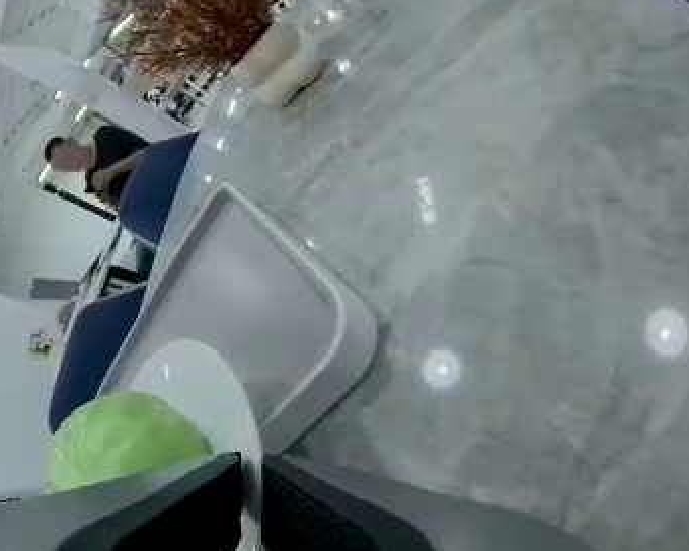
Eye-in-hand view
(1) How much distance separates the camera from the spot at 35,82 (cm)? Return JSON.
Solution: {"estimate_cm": 262}
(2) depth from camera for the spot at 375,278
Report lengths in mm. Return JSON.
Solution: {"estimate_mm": 181}
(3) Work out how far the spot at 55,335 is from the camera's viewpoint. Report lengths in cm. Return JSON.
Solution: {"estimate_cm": 89}
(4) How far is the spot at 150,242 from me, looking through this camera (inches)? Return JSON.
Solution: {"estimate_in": 22}
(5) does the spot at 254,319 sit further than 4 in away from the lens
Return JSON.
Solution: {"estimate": true}
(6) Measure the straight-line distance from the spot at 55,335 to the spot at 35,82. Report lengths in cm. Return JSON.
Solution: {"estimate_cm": 475}
